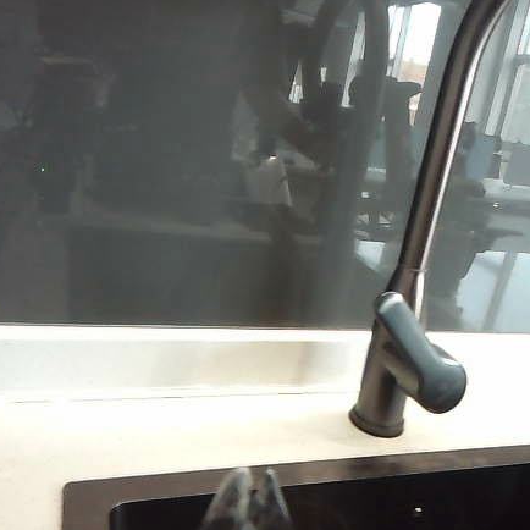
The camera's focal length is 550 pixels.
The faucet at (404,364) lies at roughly 40.7 cm from the camera.
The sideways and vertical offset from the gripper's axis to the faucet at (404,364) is 7.8 cm to the right and 17.8 cm down.
